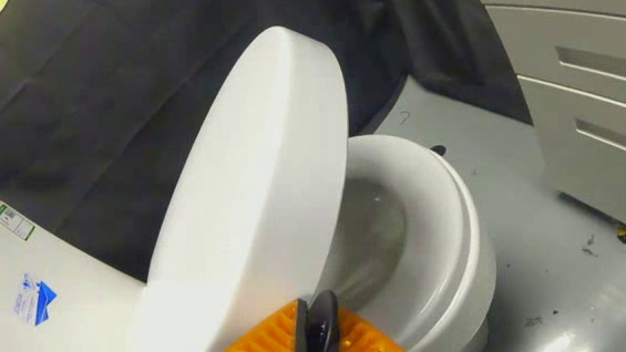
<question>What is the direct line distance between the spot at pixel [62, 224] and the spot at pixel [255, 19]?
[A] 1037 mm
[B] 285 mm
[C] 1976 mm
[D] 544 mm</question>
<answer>[A]</answer>
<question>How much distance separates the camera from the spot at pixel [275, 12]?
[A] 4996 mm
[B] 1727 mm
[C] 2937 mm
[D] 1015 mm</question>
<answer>[D]</answer>
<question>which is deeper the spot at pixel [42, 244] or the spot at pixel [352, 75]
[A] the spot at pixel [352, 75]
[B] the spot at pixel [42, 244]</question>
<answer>[A]</answer>
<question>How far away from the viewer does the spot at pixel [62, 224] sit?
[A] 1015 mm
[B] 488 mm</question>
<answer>[A]</answer>
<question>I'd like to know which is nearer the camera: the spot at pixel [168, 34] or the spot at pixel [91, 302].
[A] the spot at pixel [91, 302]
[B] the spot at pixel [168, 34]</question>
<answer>[A]</answer>
